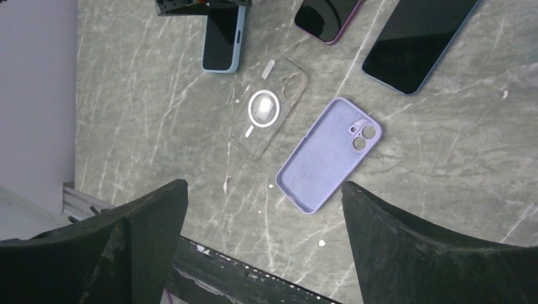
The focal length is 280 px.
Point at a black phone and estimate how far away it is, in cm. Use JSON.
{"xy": [424, 23], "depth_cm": 29.4}
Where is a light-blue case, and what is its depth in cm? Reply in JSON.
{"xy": [234, 66], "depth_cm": 41.9}
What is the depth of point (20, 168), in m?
0.65
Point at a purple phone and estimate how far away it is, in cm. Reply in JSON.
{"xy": [323, 16], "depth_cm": 35.1}
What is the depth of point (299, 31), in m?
0.37
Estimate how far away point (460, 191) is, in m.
0.29
